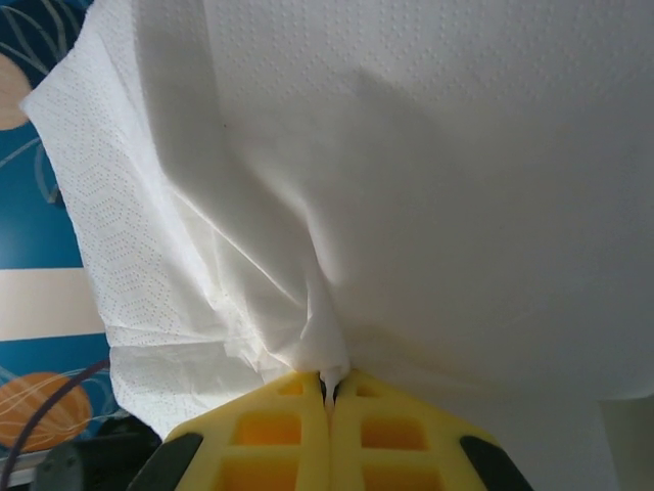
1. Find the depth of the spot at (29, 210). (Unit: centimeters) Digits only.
59.6
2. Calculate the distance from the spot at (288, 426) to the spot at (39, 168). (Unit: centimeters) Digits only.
67.6
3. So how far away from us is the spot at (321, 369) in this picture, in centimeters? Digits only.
8.8
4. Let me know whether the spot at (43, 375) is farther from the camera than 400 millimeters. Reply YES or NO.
YES.
